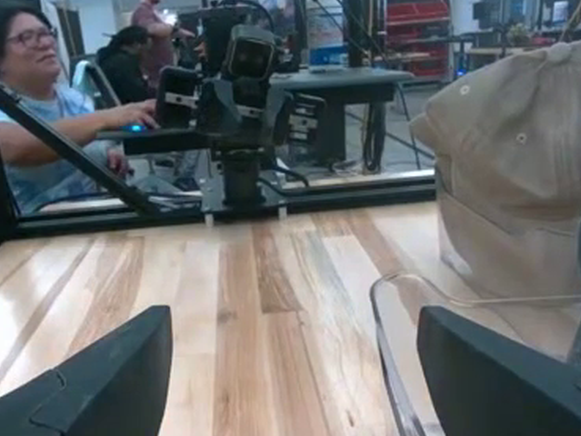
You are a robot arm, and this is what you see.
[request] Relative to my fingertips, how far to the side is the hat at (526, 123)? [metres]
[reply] It comes to 0.225 metres right.
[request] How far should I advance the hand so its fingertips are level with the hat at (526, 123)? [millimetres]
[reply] Estimated 340 millimetres.
